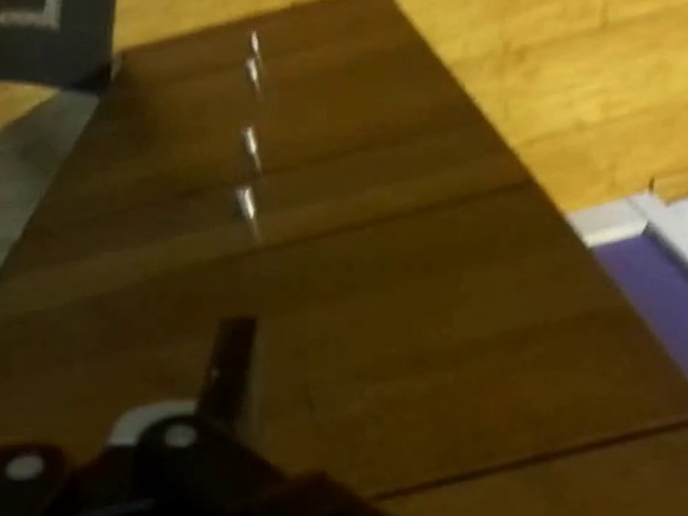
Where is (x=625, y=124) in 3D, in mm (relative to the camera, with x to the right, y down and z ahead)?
(410, -195, 1276)

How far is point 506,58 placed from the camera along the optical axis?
122.7 cm

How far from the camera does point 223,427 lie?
0.12m

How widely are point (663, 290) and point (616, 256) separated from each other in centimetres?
10.8

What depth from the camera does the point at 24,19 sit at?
1198 mm

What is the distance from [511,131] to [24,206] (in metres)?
0.74

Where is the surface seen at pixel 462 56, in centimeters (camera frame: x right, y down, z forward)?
(16.7, -28.3, 122.3)

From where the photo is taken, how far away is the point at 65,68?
1.24 m

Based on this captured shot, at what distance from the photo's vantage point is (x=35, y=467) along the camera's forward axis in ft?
0.36

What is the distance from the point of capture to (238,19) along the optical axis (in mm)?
1179

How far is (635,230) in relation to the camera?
4.116 feet

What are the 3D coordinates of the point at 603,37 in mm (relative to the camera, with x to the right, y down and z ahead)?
(361, -308, 1220)

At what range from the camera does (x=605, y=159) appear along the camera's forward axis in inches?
51.11

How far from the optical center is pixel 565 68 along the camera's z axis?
4.054ft
